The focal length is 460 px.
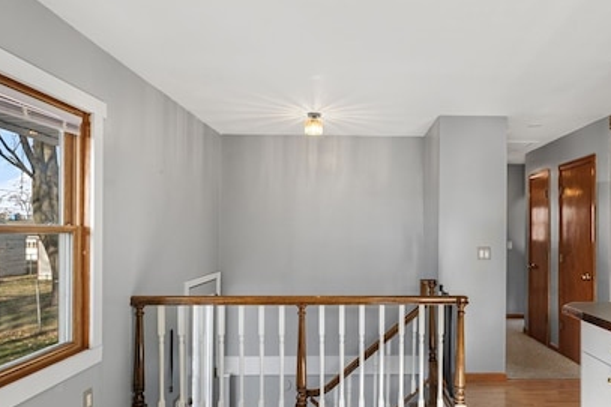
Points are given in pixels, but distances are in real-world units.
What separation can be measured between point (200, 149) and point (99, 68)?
203 centimetres

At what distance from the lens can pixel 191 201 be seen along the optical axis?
15.4 feet

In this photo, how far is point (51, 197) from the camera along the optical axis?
2713mm

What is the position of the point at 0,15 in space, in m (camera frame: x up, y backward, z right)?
(0.81, -2.21, -1.29)

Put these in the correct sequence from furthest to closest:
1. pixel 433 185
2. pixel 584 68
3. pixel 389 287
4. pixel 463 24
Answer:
pixel 389 287
pixel 433 185
pixel 584 68
pixel 463 24

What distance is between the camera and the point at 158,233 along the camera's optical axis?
3913 mm

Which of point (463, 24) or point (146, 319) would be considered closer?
point (463, 24)

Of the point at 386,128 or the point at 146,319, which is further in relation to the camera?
the point at 386,128

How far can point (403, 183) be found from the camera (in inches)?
219

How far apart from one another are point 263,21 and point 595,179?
12.4ft

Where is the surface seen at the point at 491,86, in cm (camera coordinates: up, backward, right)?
(90, -340, 143)

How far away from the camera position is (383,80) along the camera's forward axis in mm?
3381

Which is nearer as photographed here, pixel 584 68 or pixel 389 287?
pixel 584 68

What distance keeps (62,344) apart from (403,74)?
267cm

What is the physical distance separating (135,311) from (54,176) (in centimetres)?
112

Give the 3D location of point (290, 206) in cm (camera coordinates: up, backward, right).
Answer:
(-4, -574, -15)

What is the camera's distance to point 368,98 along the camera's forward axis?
3.89 metres

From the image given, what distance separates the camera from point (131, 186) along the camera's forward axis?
3405mm

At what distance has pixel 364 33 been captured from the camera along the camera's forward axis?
101 inches

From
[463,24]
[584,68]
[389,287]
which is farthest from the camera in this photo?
[389,287]

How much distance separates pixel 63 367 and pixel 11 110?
1.30 metres

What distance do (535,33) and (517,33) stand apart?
0.10 meters

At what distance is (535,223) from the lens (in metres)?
6.09
